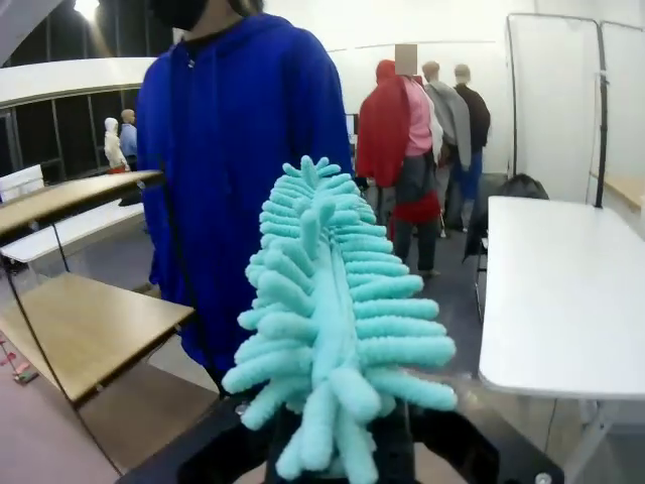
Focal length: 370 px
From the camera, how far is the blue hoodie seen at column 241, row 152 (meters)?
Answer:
Roughly 0.56 m.
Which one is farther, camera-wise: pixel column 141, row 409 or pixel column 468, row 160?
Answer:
Pixel column 468, row 160.
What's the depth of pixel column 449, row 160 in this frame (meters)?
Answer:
Roughly 3.06 m.
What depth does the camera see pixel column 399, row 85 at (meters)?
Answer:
Roughly 2.06 m.
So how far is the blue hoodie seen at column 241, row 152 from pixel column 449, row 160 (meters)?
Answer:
Roughly 2.88 m.
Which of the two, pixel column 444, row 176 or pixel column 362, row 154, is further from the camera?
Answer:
Pixel column 444, row 176.
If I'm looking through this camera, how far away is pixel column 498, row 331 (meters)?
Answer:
Roughly 0.60 m.
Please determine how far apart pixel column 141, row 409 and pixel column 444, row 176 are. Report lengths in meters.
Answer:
Roughly 3.16 m.
